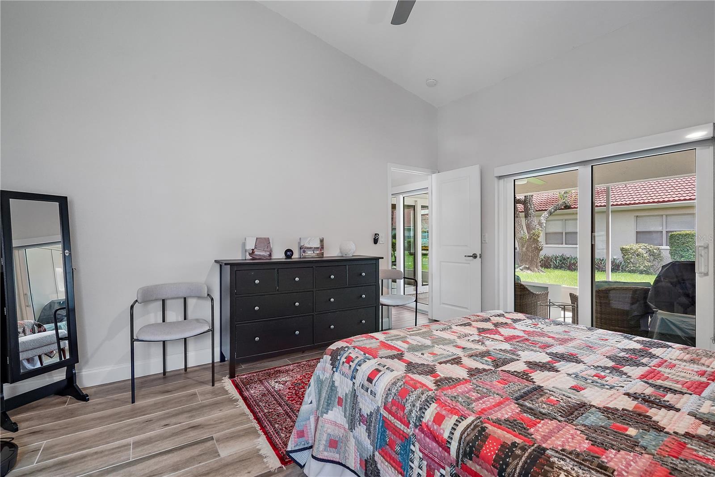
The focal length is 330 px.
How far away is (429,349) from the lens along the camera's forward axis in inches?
62.5

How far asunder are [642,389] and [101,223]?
3.56 metres

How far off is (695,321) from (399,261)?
4.32m

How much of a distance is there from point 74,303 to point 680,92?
200 inches

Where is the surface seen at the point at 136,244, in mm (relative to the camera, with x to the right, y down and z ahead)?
(-1911, 48, 2891)

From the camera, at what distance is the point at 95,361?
2.74 meters

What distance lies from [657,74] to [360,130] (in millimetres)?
2834

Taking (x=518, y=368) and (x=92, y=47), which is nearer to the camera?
(x=518, y=368)

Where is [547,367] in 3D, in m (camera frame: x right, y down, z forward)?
(0.78, 0.53, 1.38)

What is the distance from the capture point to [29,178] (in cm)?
251

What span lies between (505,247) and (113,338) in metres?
4.12

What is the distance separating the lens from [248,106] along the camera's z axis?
3.42m

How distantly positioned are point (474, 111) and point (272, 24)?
2604mm

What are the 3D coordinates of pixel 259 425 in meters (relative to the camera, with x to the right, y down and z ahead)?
(-0.62, 1.18, 2.11)

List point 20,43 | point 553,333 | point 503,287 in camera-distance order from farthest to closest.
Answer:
point 503,287, point 20,43, point 553,333

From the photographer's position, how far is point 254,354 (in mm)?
2926

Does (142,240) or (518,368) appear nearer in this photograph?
(518,368)

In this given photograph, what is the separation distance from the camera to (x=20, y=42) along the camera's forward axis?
2.48m

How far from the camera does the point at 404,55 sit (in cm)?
387

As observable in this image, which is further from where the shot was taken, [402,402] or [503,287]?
[503,287]

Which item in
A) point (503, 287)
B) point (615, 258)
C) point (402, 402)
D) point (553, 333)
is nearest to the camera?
point (402, 402)

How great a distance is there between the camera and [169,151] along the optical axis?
3027 mm

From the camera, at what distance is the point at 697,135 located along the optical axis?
2.59 meters
